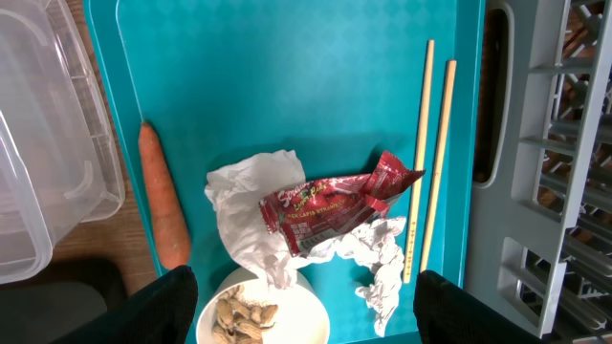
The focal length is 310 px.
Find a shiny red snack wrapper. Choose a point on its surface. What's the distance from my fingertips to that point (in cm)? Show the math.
Where the fingertips would meet: at (304, 282), depth ~ 9.5 cm
Shiny red snack wrapper: at (316, 211), depth ~ 26.2 cm
Forward = object depth - fingertip depth = 26.2 - 9.5 = 16.7 cm
Right of the fingertips ~ 0.8 cm
Down from the fingertips ~ -0.1 cm
Total distance = sqrt(forward**2 + right**2 + down**2) = sqrt(16.7**2 + 0.8**2 + (-0.1)**2) = 16.7 cm
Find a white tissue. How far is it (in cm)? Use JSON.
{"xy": [245, 181], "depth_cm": 26.5}
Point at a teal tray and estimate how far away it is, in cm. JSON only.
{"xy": [253, 76], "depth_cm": 25.5}
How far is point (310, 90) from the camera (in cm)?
26.3
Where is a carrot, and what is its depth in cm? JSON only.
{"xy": [173, 244], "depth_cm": 26.5}
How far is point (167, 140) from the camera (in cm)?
26.4
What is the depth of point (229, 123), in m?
0.27
